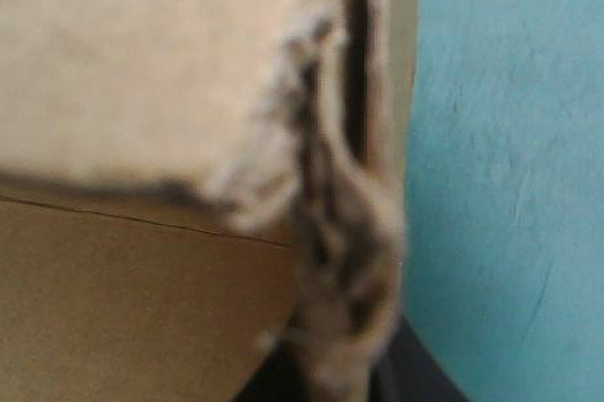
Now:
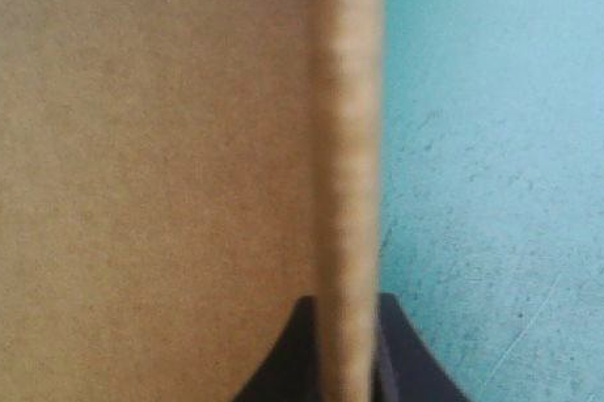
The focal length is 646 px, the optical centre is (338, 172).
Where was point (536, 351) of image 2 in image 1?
[474, 137]
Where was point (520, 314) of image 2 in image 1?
[455, 106]
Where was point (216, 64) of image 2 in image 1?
out of view
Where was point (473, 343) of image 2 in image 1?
[414, 141]
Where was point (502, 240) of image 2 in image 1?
[433, 37]
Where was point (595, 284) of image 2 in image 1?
[527, 64]
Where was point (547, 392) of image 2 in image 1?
[487, 173]
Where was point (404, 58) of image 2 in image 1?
out of view
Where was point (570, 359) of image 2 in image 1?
[507, 139]
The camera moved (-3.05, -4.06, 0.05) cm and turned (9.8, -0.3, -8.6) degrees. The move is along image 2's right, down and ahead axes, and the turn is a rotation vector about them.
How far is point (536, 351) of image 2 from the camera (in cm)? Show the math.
Same point in image 1: (474, 137)
Lens distortion: small
Corrected for the turn = (474, 137) rotated by (-9.8, 0.3, 8.6) degrees = (474, 269)
Shift in y = 269 - 351 = -82 px
Pixels from centre = 269 - 172 = 97 px
Depth = (focal length · move down - pixels from centre · move ahead) / shift = (646 · (-4.06) - 97 · 0.05) / (-82) = (-2622.76 - 4.85) / (-82) = -2627.61 / (-82) = 32.0 cm
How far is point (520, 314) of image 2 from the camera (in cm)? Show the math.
Same point in image 1: (455, 106)
Lens distortion: small
Corrected for the turn = (455, 106) rotated by (-9.8, 0.3, 8.6) degrees = (459, 235)
Shift in y = 235 - 314 = -79 px
Pixels from centre = 235 - 172 = 63 px
Depth = (focal length · move down - pixels from centre · move ahead) / shift = (646 · (-4.06) - 63 · 0.05) / (-79) = (-2622.76 - 3.15) / (-79) = -2625.91 / (-79) = 33.2 cm
